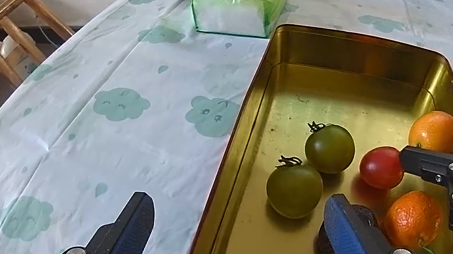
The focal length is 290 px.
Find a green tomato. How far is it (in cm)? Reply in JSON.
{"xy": [329, 148], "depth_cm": 19.3}
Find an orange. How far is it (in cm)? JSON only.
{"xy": [436, 131], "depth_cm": 15.7}
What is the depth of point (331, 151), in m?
0.192
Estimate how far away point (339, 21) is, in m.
0.358
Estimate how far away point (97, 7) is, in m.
1.306
